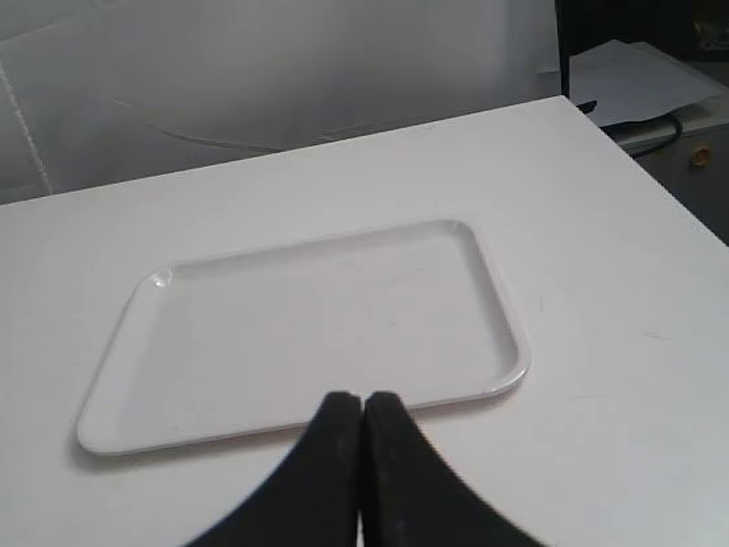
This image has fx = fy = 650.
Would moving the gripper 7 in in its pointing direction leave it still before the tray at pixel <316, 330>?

yes

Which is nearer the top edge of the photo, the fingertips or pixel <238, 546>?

The fingertips are nearer the top of the photo than pixel <238, 546>.

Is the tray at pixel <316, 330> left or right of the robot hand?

Left, I think.

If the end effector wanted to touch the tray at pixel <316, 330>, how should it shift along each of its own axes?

You'd move 0.9 in to the left, 4.2 in down and 11.9 in forward.

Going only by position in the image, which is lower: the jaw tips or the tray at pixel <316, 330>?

In the image, the jaw tips appear lower than the tray at pixel <316, 330>.

